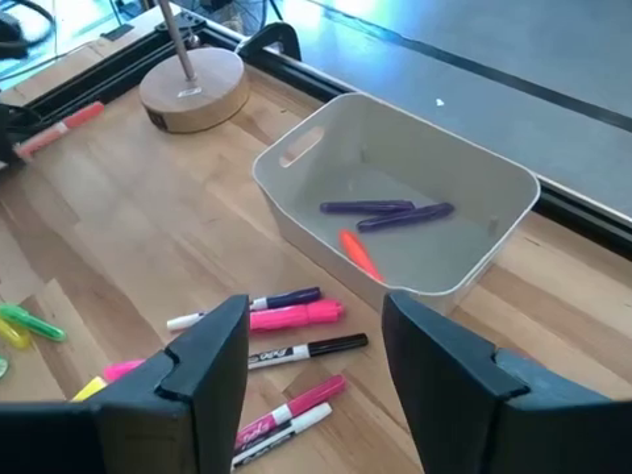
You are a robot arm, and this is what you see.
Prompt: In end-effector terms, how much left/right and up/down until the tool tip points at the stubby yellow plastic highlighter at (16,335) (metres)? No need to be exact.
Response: Left 0.26 meters, then down 0.17 meters.

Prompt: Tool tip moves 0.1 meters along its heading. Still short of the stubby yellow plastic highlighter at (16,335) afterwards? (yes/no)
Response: Yes.

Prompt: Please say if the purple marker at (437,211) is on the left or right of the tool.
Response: Right.

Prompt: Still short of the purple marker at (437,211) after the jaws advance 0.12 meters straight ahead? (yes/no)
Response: Yes.

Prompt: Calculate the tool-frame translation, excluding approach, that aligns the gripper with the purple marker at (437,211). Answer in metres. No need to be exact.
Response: Right 0.13 meters, then down 0.06 meters.

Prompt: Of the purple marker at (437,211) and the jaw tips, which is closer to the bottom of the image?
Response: The jaw tips.

